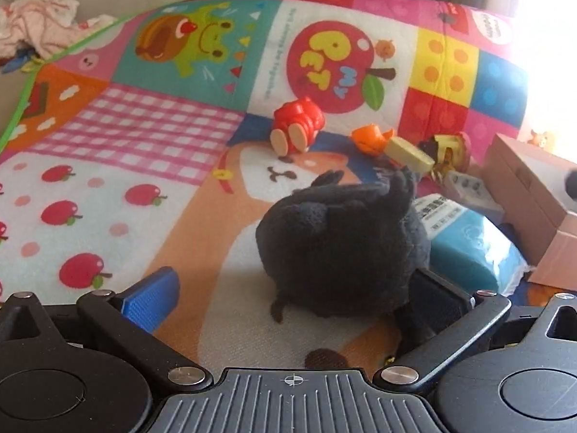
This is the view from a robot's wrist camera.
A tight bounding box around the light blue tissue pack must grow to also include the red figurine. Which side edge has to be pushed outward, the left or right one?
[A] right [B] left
B
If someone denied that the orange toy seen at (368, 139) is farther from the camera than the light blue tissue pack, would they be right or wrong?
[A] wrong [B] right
A
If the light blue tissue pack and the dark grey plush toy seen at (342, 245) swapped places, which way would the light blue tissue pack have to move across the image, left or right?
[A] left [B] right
A
